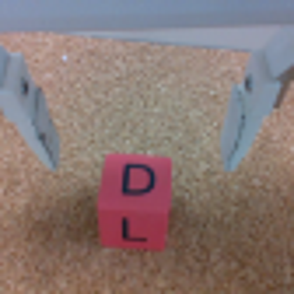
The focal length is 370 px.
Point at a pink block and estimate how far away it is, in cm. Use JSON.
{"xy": [134, 197], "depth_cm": 16.9}
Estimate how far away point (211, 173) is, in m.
0.228
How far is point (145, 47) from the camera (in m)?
0.321
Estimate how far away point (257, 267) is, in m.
0.187
